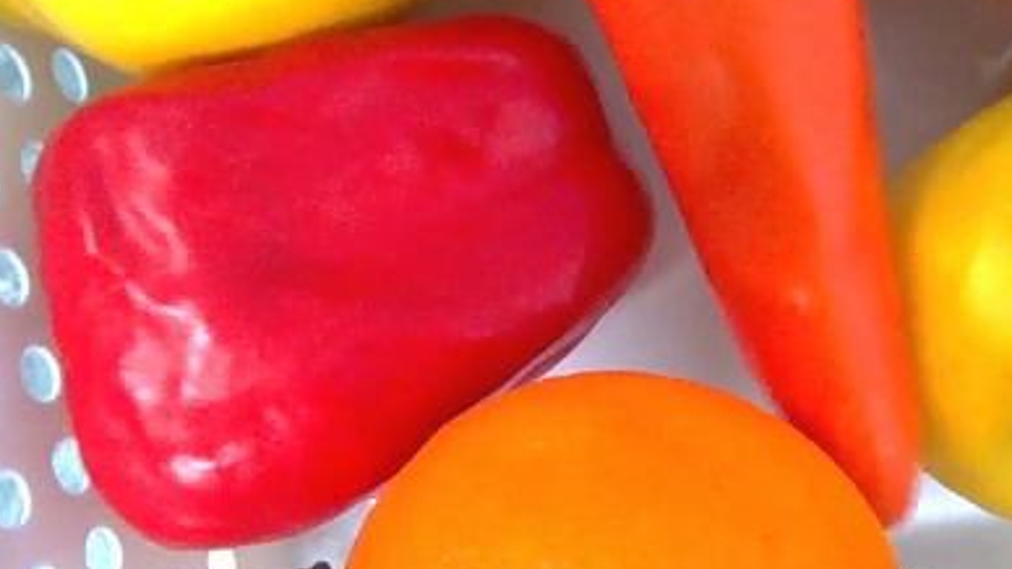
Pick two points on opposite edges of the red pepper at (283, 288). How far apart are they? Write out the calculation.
Physical size ≈ 8.5 cm
Edges: (59, 357), (637, 181)
Apparent size = √((637 − 59)² + (357 − 181)²) = 604 px
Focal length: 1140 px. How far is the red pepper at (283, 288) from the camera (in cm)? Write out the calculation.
Depth = focal length × physical size ÷ apparent size = 1140 × 8.5 ÷ 604 = 16.0 cm
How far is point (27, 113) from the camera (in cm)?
17.5
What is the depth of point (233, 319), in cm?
15.2
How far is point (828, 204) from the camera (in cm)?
14.1
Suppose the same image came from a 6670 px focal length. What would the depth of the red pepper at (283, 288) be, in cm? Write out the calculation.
Depth = focal length × physical size ÷ apparent size = 6670 × 8.5 ÷ 604 = 93.9 cm
